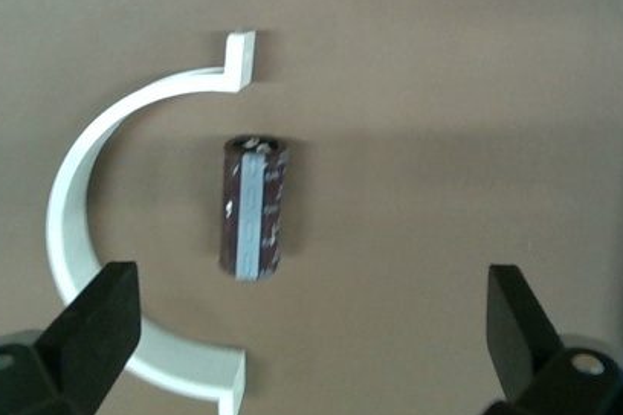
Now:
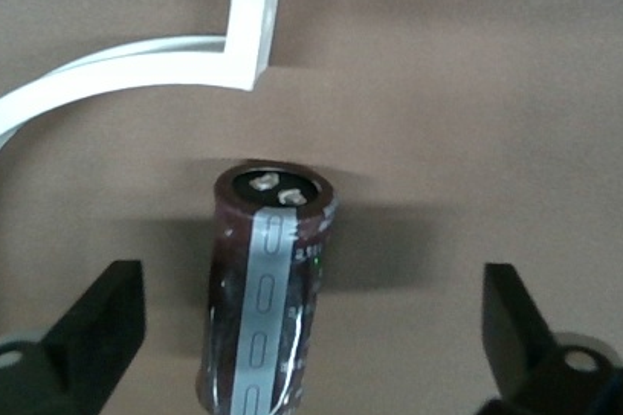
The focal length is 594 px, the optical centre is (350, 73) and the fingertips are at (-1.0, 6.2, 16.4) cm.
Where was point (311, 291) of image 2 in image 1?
[276, 198]
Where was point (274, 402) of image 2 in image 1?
[260, 262]
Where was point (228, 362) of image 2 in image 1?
[233, 240]
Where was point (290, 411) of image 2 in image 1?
[270, 270]
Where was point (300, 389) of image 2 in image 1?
[275, 258]
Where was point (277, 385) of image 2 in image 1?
[261, 252]
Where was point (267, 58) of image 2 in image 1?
[249, 77]
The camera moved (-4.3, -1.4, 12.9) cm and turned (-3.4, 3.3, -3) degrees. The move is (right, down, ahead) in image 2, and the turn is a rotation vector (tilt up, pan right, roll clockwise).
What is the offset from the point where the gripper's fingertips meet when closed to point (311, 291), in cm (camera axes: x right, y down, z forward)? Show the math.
In image 1: (276, 198)
Lens distortion: small
Corrected for the turn = (276, 198) rotated by (3.4, -3.3, 3) degrees = (236, 158)
Disparity in y = 158 − 291 = -133 px
Pixels from centre = 158 − 73 = 85 px
Depth = (focal length × move down − pixels from centre × move ahead) / disparity = (594 × (-1.4) − 85 × 12.9) / (-133) = (-831.6 − 1096.5) / (-133) = -1928.1 / (-133) = 14.5 cm
Right of the camera = (x − centre x) × depth / focal length = (311 − 350) × 14.5 / 594 = -1.0 cm
Down from the camera = (y − centre y) × depth / focal length = (291 − 73) × 14.5 / 594 = 5.3 cm
From the fingertips = (right, down, depth) − fingertips = (-1.0, 5.3, 14.5) − (-1.0, 6.2, 16.4) = (0.0, -0.9, -1.9) cm
Would closing now pinch that exact spot? maybe
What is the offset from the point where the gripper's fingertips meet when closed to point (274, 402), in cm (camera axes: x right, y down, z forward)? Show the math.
In image 1: (260, 262)
Lens distortion: small
Corrected for the turn = (260, 262) rotated by (3.4, -3.3, 3) degrees = (218, 220)
Disparity in y = 220 − 402 = -182 px
Pixels from centre = 220 − 73 = 147 px
Depth = (focal length × move down − pixels from centre × move ahead) / disparity = (594 × (-1.4) − 147 × 12.9) / (-182) = (-831.6 − 1896.3) / (-182) = -2727.9 / (-182) = 15.0 cm
Right of the camera = (x − centre x) × depth / focal length = (274 − 350) × 15.0 / 594 = -1.9 cm
Down from the camera = (y − centre y) × depth / focal length = (402 − 73) × 15.0 / 594 = 8.3 cm
From the fingertips = (right, down, depth) − fingertips = (-1.9, 8.3, 15.0) − (-1.0, 6.2, 16.4) = (-0.9, 2.1, -1.4) cm
Would closing now pinch that exact spot? no
